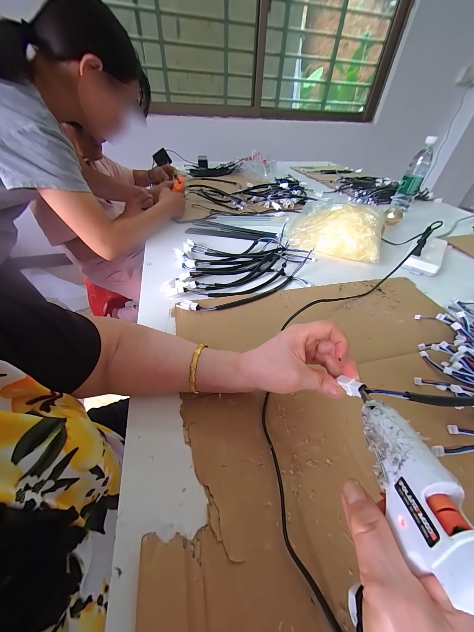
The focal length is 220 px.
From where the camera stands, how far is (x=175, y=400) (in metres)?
0.29

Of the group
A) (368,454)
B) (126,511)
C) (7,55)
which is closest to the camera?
(126,511)

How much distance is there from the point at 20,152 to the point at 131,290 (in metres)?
0.57

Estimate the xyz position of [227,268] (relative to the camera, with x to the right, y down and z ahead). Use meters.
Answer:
(-0.021, -0.107, 0.506)

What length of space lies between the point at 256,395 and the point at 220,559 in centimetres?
14.9

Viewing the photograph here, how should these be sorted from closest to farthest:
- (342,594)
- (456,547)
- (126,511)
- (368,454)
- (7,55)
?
(456,547)
(342,594)
(126,511)
(368,454)
(7,55)

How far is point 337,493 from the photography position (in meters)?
0.22

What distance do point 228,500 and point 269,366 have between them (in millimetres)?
132

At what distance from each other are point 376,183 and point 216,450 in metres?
1.47

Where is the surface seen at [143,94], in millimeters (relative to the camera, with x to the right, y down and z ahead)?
(-263, -619, 623)

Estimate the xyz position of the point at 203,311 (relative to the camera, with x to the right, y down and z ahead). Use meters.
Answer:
(-0.061, -0.009, 0.400)

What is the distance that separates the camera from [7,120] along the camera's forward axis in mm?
413

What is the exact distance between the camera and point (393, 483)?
13.5 centimetres

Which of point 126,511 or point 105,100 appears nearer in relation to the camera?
point 126,511

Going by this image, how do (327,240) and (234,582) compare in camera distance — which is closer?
(234,582)

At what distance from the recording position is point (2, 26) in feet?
1.45

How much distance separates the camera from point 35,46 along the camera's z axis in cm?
48.4

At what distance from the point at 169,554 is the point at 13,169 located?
0.67m

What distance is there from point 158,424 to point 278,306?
0.28 m

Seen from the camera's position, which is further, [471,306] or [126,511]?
[471,306]

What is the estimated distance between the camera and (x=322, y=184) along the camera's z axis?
3.918 ft

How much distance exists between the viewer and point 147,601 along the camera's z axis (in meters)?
0.17

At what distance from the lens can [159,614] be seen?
16.2 centimetres
